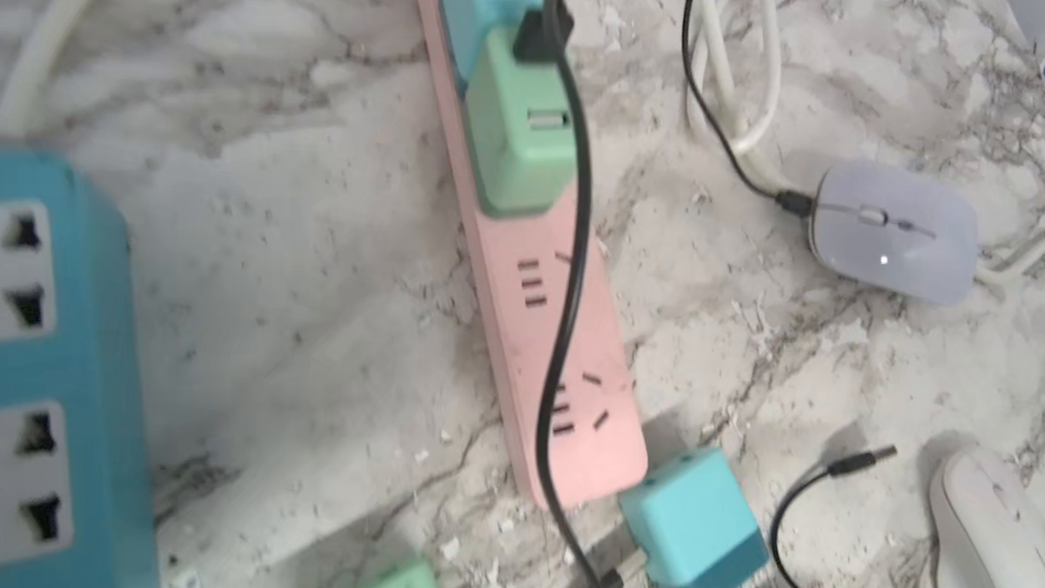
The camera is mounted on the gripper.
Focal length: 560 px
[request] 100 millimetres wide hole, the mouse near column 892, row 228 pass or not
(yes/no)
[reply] Yes.
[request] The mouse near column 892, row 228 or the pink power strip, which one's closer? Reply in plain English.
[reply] Pretty sure it's the pink power strip.
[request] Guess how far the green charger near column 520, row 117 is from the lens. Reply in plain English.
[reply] Its depth is about 160 millimetres.
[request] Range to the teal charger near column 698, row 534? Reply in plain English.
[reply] Around 202 millimetres.
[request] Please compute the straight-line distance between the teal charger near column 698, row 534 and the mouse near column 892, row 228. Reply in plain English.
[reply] About 175 millimetres apart.
